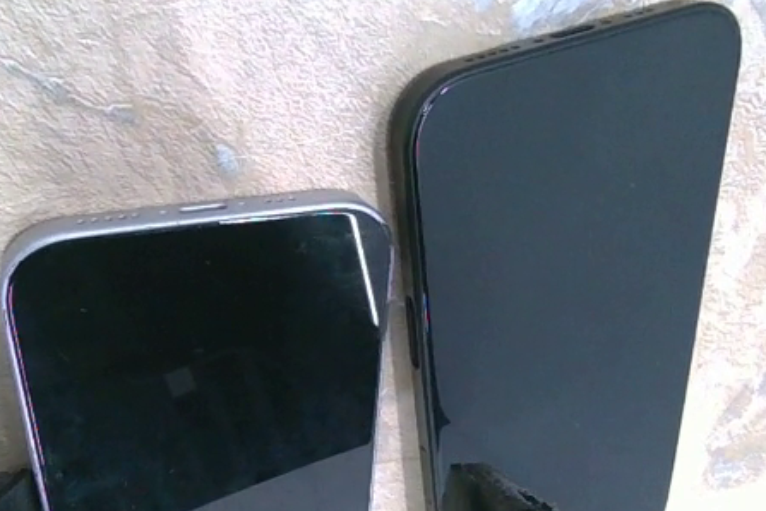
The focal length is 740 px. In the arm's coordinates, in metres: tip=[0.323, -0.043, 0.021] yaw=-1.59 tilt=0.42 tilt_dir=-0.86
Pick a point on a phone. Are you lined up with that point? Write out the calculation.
Phone: pixel (557, 134)
Spot straight below the gripper: (239, 467)
Offset right in the image ≈ 0.062 m
Offset up in the image ≈ 0.063 m
Image right, in the arm's axes = (cos(yaw), sin(yaw)) = (cos(-1.59), sin(-1.59)) = (-0.019, -1.000)
Image up, in the arm's axes = (-sin(yaw), cos(yaw)) = (1.000, -0.019)
Move = offset right * image right + offset up * image up = 0.062 * (-0.019, -1.000) + 0.063 * (1.000, -0.019) = (0.062, -0.063) m
New position = tip + move = (0.323, -0.043) + (0.062, -0.063) = (0.385, -0.106) m
Distance to move = sqrt(0.062^2 + (-0.063)^2) = 0.088 m
Lined up (within 0.02 m)? 0.088 >= 0.02, so no
